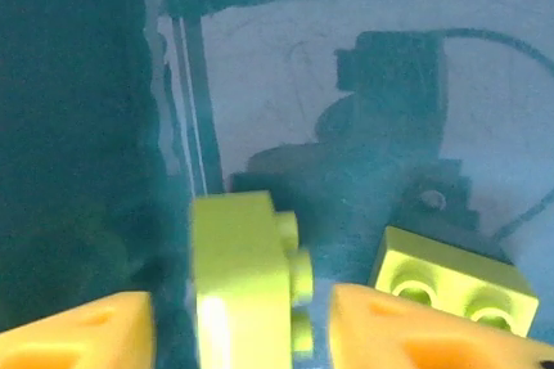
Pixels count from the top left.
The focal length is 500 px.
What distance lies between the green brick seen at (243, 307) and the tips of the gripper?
1.0 cm

